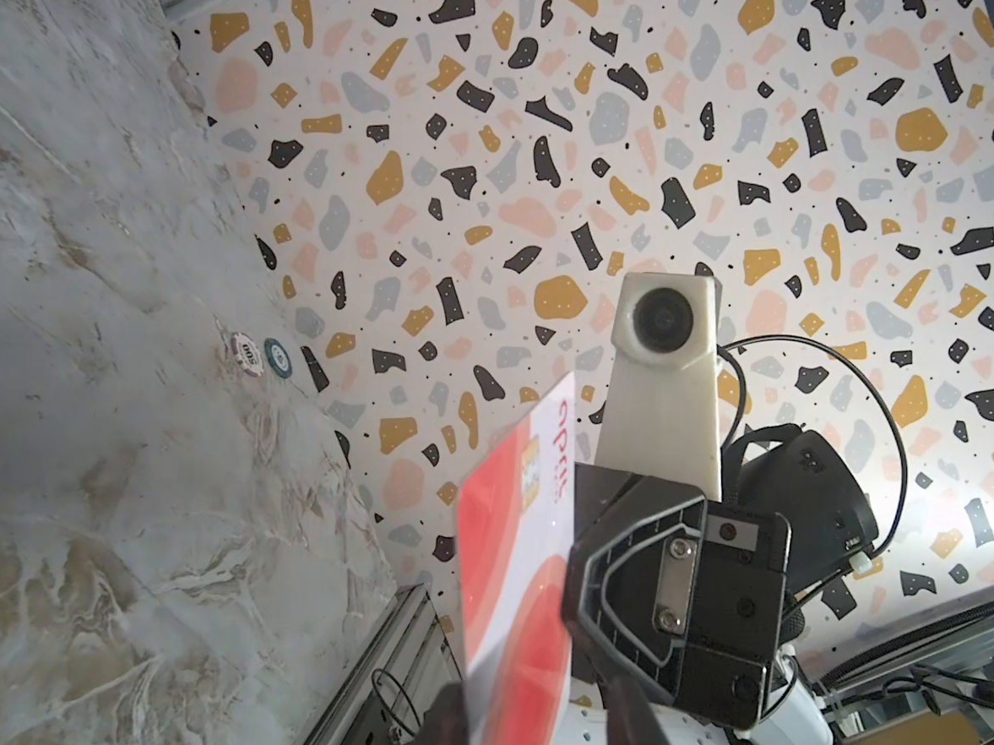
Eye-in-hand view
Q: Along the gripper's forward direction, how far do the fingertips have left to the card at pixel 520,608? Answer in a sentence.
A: Along the gripper's pointing direction, the card at pixel 520,608 lies ahead of the fingertips by 15mm.
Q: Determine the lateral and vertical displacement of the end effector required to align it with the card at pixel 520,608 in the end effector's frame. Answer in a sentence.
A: For a straight-on approach to the card at pixel 520,608, shift the end effector 3mm left and 9mm up.
